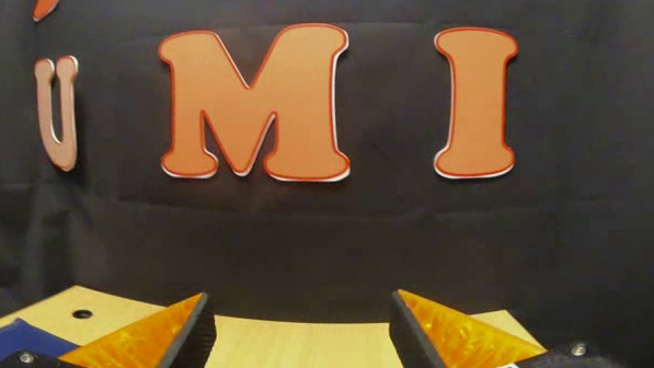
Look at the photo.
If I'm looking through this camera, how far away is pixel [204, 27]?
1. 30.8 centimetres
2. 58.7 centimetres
2

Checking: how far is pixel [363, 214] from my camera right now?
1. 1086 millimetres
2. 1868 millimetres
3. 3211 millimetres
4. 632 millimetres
4

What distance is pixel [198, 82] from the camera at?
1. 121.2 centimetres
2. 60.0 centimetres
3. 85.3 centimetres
2

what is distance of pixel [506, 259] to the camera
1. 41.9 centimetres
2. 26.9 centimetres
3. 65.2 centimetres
3

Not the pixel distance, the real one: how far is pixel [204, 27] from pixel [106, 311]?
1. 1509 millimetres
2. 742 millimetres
2

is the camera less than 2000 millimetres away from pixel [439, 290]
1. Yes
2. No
1

